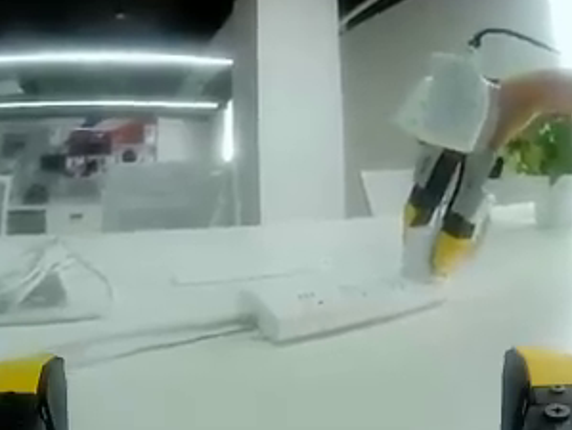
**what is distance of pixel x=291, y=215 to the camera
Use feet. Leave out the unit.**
10.0

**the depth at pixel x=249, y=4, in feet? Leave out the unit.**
9.7

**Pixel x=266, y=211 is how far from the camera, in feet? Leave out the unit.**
9.8

